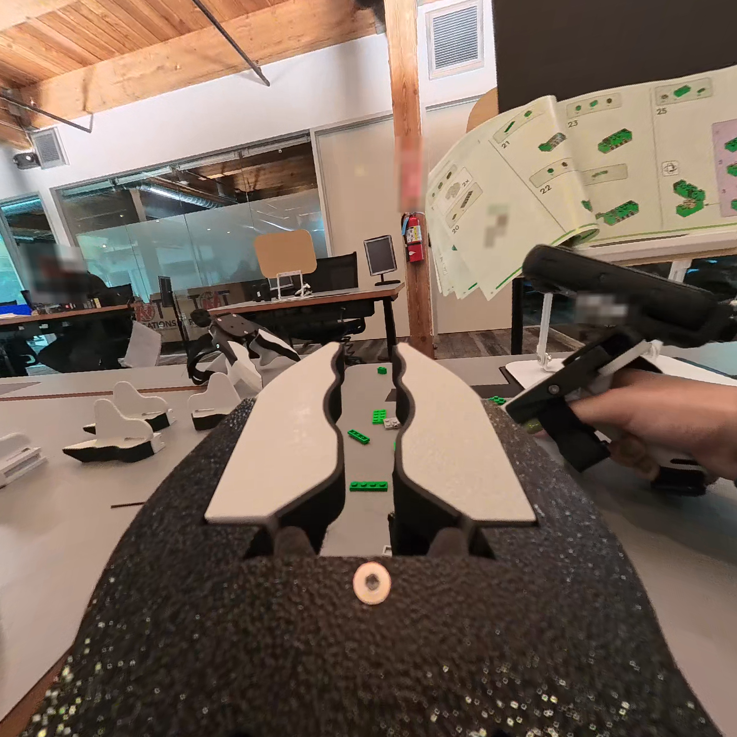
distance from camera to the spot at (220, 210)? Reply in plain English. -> 391 centimetres, roughly.
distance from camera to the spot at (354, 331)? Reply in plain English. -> 258 centimetres, roughly.
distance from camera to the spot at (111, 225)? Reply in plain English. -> 424 centimetres, roughly.
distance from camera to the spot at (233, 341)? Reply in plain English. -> 46 centimetres, roughly.
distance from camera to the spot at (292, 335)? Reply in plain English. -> 236 centimetres, roughly.
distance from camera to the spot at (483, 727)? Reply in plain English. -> 4 centimetres, roughly.
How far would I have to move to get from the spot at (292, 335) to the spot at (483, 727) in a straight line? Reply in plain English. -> 241 centimetres
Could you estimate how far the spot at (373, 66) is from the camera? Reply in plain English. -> Maybe 309 centimetres.
